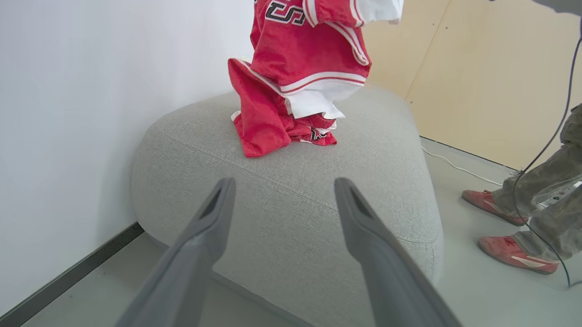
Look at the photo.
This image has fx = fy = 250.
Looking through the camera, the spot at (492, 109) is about 1.527m away.
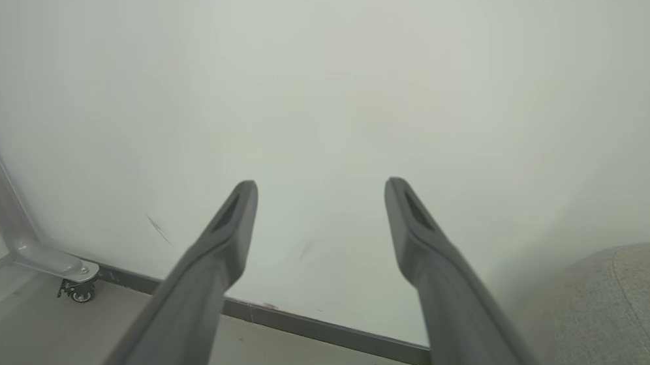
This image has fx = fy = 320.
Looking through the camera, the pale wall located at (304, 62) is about 0.324m away.
